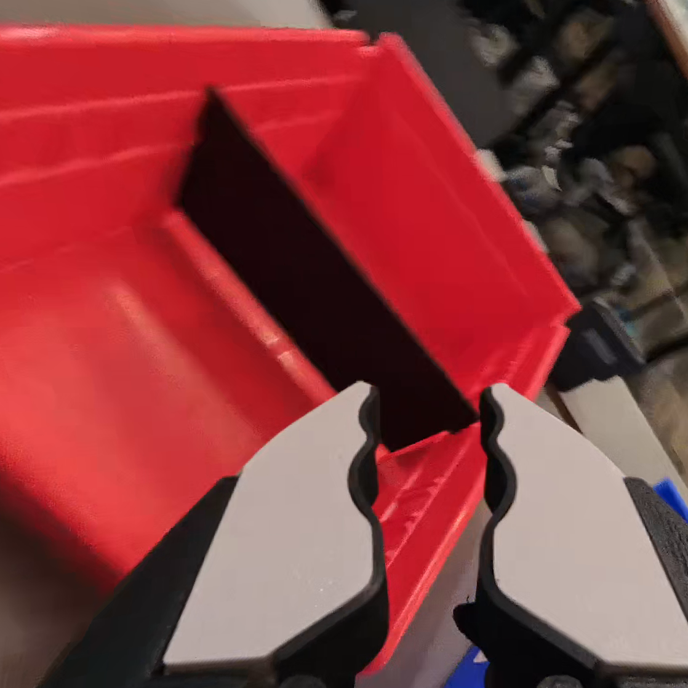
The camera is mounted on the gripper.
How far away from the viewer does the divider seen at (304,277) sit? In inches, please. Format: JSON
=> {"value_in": 10.7}
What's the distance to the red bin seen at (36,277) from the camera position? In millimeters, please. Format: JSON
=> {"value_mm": 255}
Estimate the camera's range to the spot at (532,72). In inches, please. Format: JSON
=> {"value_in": 95.6}
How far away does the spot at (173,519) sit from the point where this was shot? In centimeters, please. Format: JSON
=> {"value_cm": 22.9}
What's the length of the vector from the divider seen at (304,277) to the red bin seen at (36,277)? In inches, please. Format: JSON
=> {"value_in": 4.5}
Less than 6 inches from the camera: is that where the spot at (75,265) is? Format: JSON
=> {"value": false}
